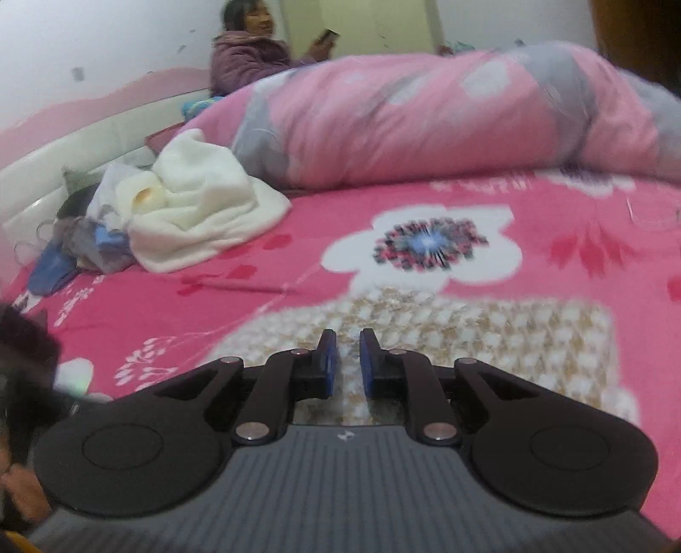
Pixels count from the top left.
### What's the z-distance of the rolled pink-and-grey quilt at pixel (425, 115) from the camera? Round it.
Roughly 18 inches.

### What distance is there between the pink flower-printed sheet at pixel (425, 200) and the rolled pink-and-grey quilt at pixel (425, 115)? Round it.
Roughly 6 inches.

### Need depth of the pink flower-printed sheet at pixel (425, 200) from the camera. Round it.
Roughly 20 inches.

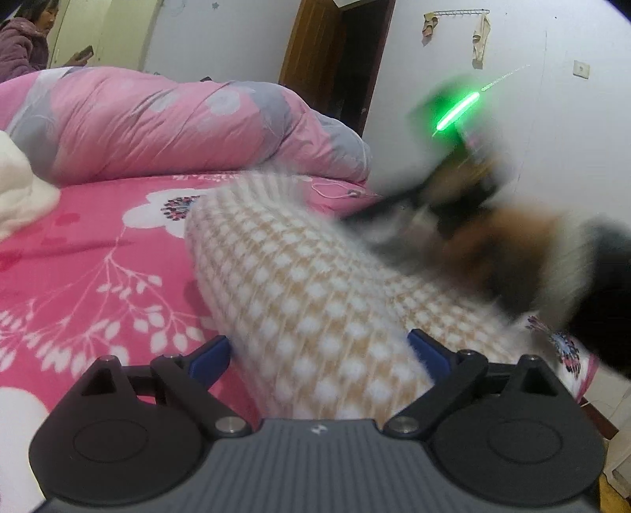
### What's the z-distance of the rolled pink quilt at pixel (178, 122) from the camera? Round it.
Roughly 22 inches.

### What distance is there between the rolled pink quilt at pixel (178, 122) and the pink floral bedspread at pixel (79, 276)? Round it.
Roughly 19 inches.

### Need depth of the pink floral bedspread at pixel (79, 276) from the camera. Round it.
Roughly 9 inches.

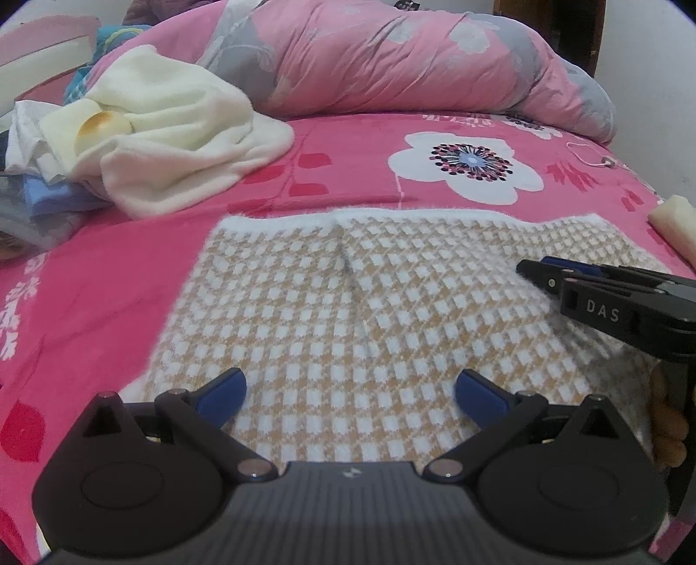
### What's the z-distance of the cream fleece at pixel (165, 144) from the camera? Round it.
Roughly 13 inches.

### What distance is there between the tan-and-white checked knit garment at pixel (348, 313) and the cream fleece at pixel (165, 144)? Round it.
Roughly 13 inches.

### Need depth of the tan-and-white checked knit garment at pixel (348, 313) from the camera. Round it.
Roughly 7 inches.

